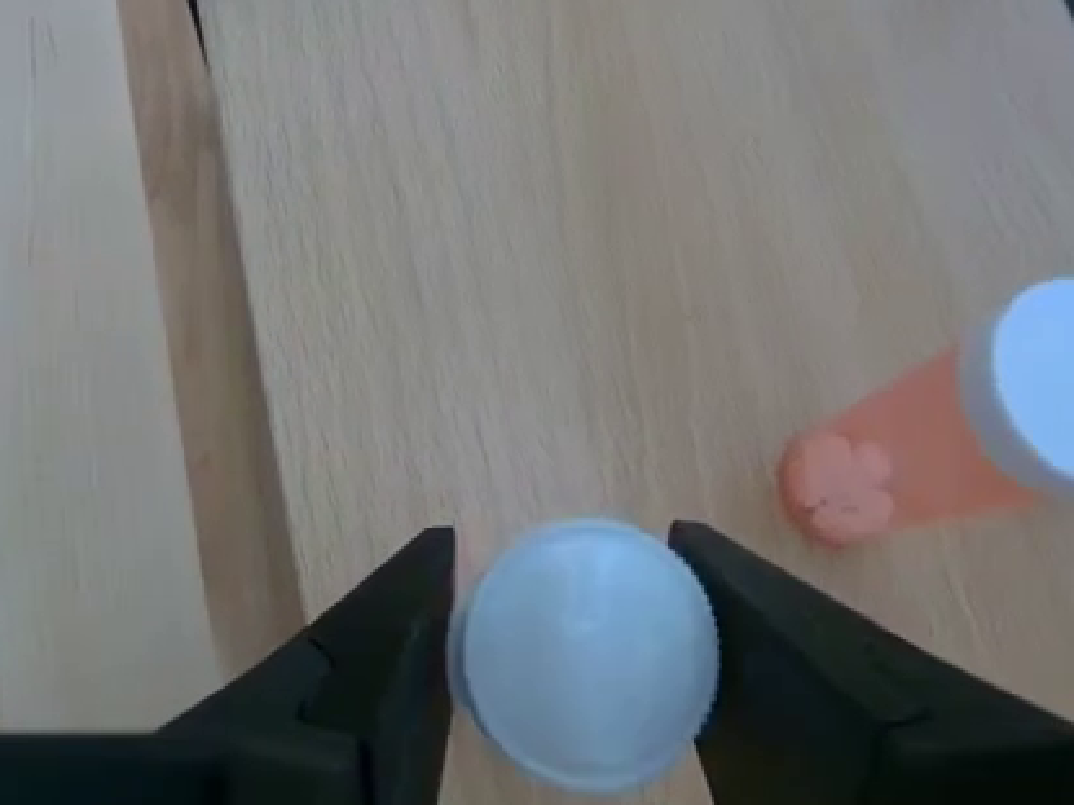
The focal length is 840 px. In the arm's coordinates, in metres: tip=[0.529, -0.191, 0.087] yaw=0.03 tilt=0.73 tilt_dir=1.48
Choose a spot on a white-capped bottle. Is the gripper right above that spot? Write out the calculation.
White-capped bottle: pixel (583, 653)
Going straight down, the gripper lands at: (566, 562)
Offset right in the image ≈ -0.004 m
Offset up in the image ≈ -0.014 m
Image right, in the arm's axes = (cos(yaw), sin(yaw)) = (cos(0.03), sin(0.03)) = (1.000, 0.030)
Image up, in the arm's axes = (-sin(yaw), cos(yaw)) = (-0.030, 1.000)
Move = offset right · image right + offset up · image up = -0.004 · (1.000, 0.030) + (-0.014) · (-0.030, 1.000) = (-0.004, -0.014) m
Goal = tip + move = (0.529, -0.191) + (-0.004, -0.014) = (0.525, -0.205) m
Distance to move = √((-0.004)² + (-0.014)²) = 0.015 m
Lined up (within 0.02 m)? 0.015 < 0.02, so yes
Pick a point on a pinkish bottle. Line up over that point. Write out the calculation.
Pinkish bottle: pixel (992, 428)
Going straight down, the gripper lands at: (566, 562)
Offset right in the image ≈ 0.046 m
Offset up in the image ≈ 0.012 m
Image right, in the arm's axes = (cos(yaw), sin(yaw)) = (cos(0.03), sin(0.03)) = (1.000, 0.030)
Image up, in the arm's axes = (-sin(yaw), cos(yaw)) = (-0.030, 1.000)
Move = offset right · image right + offset up · image up = 0.046 · (1.000, 0.030) + 0.012 · (-0.030, 1.000) = (0.046, 0.013) m
Goal = tip + move = (0.529, -0.191) + (0.046, 0.013) = (0.575, -0.178) m
Distance to move = √(0.046² + 0.013²) = 0.048 m
Lined up already (within 0.02 m)? 0.048 ≥ 0.02, so no
